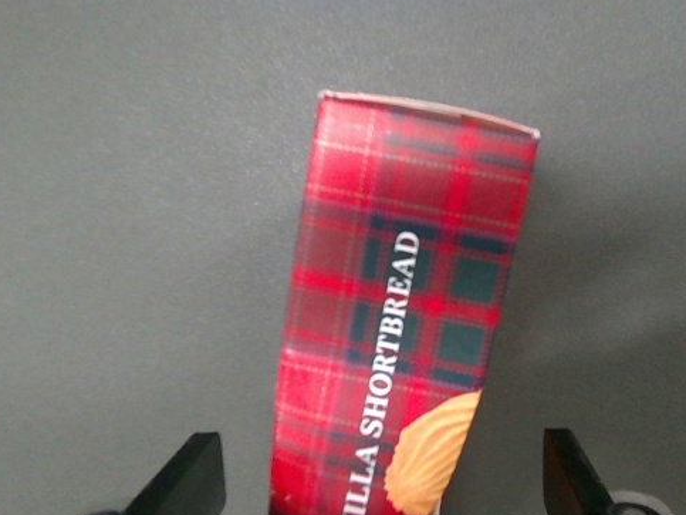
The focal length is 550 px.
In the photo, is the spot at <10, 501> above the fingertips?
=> no
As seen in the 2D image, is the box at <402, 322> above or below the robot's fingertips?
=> above
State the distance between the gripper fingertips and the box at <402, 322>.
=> 7.6 centimetres
